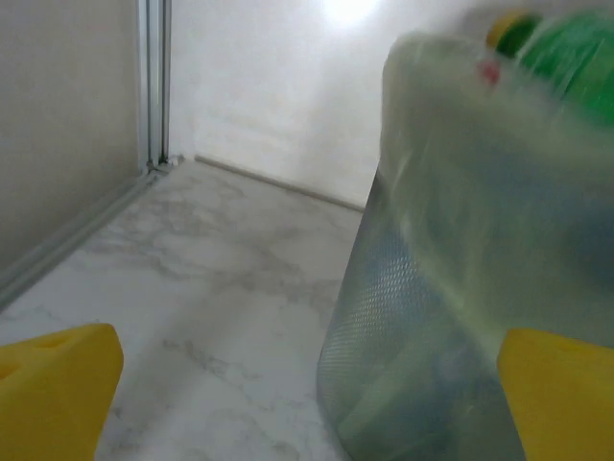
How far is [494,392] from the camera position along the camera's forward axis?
6.76 inches

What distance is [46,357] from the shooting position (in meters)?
0.073

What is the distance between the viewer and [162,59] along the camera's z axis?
0.550m

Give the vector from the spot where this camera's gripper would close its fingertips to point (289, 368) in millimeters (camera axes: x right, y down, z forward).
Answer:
(-16, 101, 257)

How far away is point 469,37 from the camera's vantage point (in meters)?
0.458

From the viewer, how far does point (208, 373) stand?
33.0 cm

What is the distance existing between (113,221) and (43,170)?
92mm

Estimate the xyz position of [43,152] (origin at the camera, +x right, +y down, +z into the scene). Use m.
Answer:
(-0.294, -0.086, 0.416)

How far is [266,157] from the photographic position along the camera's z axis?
61.4 cm

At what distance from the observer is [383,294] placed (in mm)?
216

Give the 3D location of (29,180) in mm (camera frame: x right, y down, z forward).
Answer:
(-304, -54, 408)

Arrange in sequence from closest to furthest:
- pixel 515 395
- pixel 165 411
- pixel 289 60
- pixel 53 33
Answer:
pixel 515 395 < pixel 165 411 < pixel 53 33 < pixel 289 60

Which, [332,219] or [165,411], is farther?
[332,219]

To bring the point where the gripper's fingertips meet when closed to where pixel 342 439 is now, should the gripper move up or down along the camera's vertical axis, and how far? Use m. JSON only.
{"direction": "down", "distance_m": 0.137}

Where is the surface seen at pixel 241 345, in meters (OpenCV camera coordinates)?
(-0.062, 0.112, 0.361)

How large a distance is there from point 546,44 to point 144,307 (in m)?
0.377

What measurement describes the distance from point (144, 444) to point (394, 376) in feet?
0.633

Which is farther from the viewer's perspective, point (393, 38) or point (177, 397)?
point (393, 38)

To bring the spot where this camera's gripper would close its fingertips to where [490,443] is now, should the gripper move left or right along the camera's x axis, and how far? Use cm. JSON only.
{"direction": "right", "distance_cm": 9.2}

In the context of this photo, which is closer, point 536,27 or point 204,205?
point 536,27

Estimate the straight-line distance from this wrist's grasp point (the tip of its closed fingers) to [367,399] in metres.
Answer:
0.180

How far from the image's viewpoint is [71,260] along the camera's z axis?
0.397m

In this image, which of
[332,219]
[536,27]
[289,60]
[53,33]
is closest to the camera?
[536,27]

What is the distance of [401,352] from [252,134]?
46.3 centimetres

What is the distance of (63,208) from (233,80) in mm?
291

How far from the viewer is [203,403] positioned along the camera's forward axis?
30.7 centimetres

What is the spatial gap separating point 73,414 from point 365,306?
0.178m
